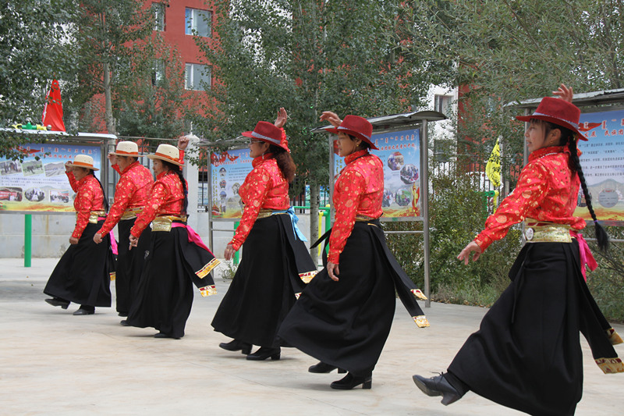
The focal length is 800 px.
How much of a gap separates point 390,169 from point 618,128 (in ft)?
11.2

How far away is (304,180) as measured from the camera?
46.4 feet

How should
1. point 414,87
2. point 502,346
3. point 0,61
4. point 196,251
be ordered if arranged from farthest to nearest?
point 414,87 → point 0,61 → point 196,251 → point 502,346

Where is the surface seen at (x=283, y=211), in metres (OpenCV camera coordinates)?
(-0.25, 0.03, 7.02)

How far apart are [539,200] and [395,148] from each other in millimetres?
6553

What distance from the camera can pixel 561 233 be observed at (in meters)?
4.67

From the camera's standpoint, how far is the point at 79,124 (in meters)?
27.3

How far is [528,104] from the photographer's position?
8.77 meters

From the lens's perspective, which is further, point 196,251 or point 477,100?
point 477,100

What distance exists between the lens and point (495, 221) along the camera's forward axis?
4.56 meters

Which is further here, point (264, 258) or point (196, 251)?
point (196, 251)

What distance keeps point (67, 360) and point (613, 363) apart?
4.24 metres

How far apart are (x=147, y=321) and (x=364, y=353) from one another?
3270 mm

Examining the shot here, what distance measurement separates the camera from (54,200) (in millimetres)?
14430

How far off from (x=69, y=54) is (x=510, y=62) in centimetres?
652

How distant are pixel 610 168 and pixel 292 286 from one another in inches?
159

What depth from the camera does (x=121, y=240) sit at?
31.9 feet

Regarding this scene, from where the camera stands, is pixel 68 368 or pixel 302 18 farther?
pixel 302 18

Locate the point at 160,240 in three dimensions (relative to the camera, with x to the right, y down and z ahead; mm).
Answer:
(-1572, 331, 8250)

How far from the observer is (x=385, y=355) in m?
7.12

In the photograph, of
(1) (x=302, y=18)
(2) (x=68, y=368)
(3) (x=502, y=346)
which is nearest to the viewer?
(3) (x=502, y=346)

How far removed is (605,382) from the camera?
609 cm

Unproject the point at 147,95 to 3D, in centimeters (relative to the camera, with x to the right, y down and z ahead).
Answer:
(-589, -403, 2858)
